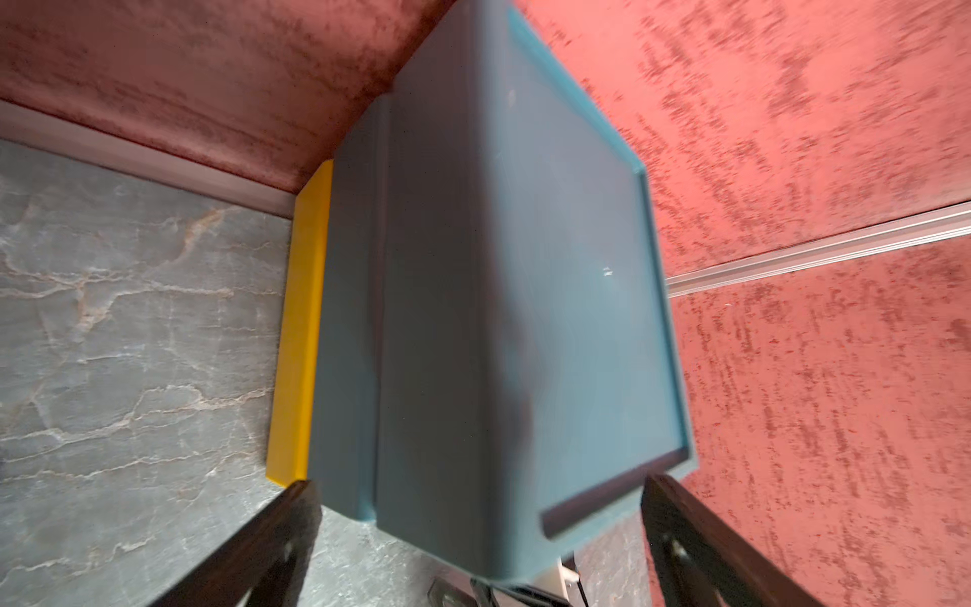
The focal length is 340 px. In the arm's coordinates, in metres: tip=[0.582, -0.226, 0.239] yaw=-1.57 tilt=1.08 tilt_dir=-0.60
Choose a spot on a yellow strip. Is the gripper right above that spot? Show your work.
Yellow strip: at (299, 324)
Going straight down, the gripper lands at: (460, 490)
Gap right in the picture ≈ -0.003 m
Gap up in the picture ≈ 0.079 m
Picture right, in the arm's axes = (cos(yaw), sin(yaw)) = (cos(-1.57), sin(-1.57)) = (0.001, -1.000)
Picture up, in the arm's axes = (-sin(yaw), cos(yaw)) = (1.000, 0.001)
Move = gap right * picture right + gap up * picture up = -0.003 * (0.001, -1.000) + 0.079 * (1.000, 0.001) = (0.079, 0.003) m
New position = tip + move = (0.582, -0.226) + (0.079, 0.003) = (0.661, -0.223) m
Distance to move = sqrt(0.079^2 + 0.003^2) = 0.079 m
Lined up (within 0.02 m)? 0.079 >= 0.02, so no
